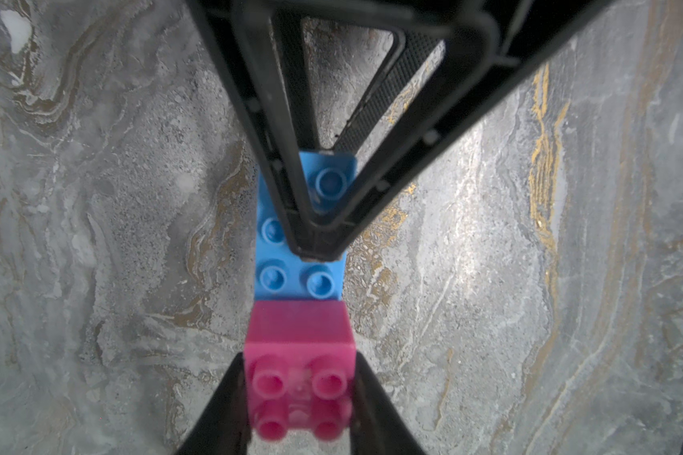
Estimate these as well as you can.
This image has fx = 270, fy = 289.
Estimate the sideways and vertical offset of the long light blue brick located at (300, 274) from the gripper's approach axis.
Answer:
Left: 0.1 cm, then up: 2.9 cm.
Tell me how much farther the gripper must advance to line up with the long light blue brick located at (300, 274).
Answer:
Approx. 1.3 cm.
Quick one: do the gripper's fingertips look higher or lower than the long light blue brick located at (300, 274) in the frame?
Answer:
Lower.
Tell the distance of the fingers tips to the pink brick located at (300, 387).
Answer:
Approx. 1.6 cm.
